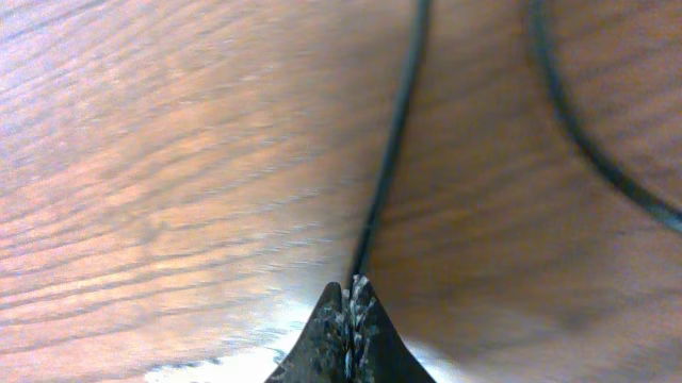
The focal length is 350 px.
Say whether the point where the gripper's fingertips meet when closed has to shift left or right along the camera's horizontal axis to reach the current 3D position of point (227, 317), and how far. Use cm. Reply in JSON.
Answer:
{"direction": "left", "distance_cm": 3.9}

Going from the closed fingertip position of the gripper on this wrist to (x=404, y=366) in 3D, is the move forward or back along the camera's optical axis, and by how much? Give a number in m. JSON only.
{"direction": "back", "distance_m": 0.036}

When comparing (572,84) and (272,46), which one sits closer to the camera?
(572,84)

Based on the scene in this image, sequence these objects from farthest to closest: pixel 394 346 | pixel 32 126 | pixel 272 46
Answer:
pixel 32 126
pixel 272 46
pixel 394 346

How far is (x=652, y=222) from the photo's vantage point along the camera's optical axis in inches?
3.48

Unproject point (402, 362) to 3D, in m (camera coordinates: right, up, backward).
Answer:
(0.011, -0.030, -0.060)

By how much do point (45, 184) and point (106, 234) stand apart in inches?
1.49

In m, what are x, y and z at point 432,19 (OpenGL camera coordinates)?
(0.028, 0.050, -0.101)

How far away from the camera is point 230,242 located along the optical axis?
0.398 ft

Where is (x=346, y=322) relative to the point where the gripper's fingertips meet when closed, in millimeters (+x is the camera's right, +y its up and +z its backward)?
(2, 6, 19)

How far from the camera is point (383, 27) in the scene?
4.15 inches

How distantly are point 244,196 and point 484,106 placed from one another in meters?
0.081

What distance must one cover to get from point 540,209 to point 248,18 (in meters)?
0.110

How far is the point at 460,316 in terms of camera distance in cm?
10.2

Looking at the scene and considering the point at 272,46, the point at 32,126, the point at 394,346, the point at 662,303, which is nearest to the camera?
the point at 394,346

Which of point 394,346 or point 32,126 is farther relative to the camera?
point 32,126

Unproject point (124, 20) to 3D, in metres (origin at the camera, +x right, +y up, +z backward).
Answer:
(-0.082, 0.065, -0.131)

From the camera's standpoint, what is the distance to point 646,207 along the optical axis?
0.089m

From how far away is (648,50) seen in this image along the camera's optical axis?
0.288ft

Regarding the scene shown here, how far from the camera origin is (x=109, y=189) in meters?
0.135

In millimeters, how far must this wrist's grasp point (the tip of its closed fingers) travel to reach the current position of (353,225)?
28

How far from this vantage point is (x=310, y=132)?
112 mm

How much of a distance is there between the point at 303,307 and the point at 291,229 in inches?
1.04

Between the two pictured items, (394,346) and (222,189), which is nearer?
(394,346)

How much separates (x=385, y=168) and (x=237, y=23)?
0.072m

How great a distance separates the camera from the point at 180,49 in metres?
0.125
